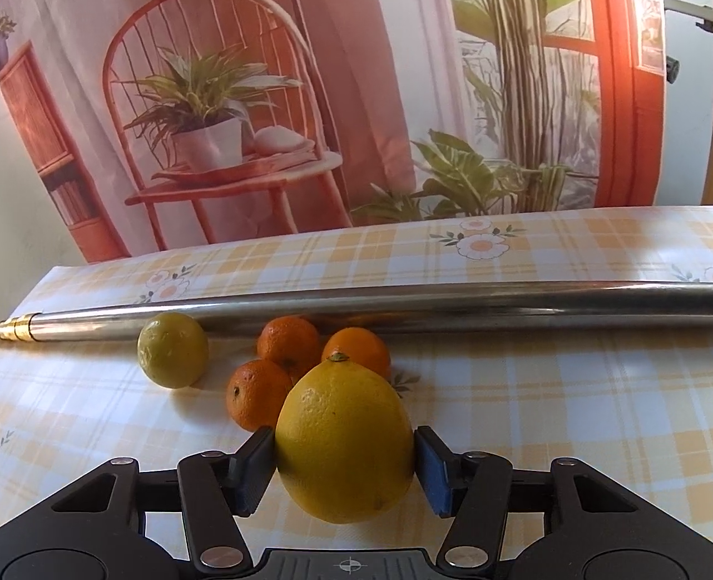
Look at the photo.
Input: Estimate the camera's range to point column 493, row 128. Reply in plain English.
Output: Point column 493, row 128 sits about 537 millimeters away.
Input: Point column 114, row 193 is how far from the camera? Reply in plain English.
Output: Point column 114, row 193 sits about 757 millimeters away.
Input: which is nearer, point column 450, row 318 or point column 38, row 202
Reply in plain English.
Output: Point column 450, row 318 is nearer.
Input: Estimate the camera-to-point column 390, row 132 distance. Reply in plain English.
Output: 590 millimeters.
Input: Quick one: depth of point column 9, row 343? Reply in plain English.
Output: 359 millimeters from the camera.
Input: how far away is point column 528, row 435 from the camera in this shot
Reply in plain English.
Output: About 172 millimeters from the camera.
